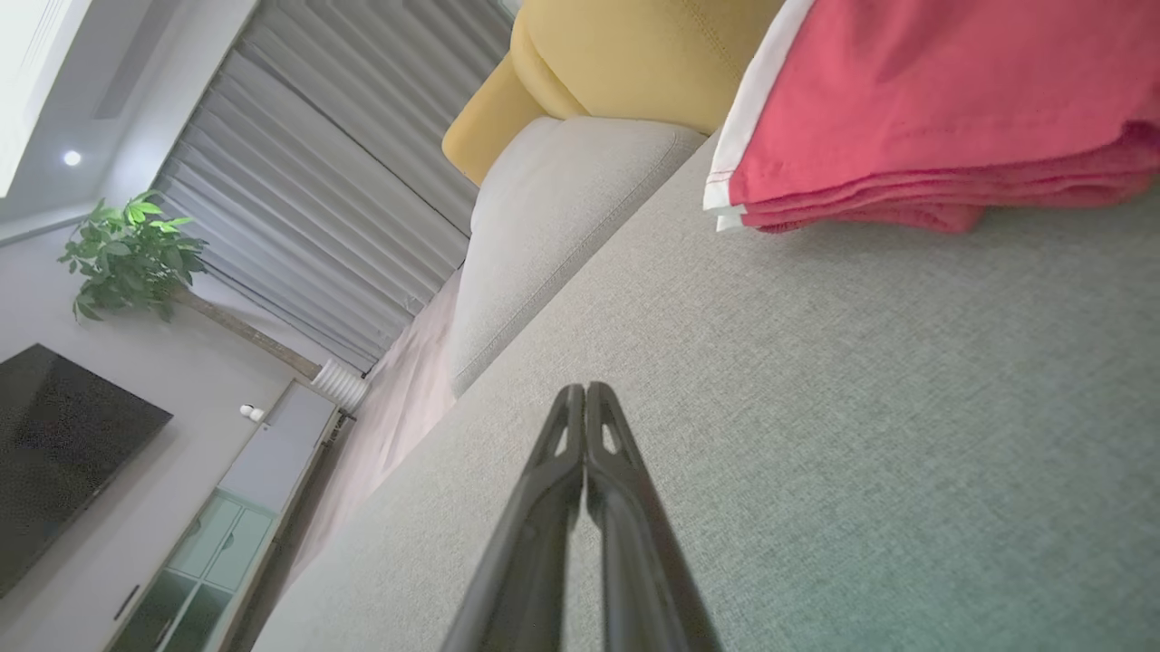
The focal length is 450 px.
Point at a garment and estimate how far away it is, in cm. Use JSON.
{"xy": [943, 119], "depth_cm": 13.8}
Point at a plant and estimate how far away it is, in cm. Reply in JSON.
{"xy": [126, 254], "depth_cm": 271.3}
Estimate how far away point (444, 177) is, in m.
3.572
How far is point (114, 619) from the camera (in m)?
1.759
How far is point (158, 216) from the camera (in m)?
2.906
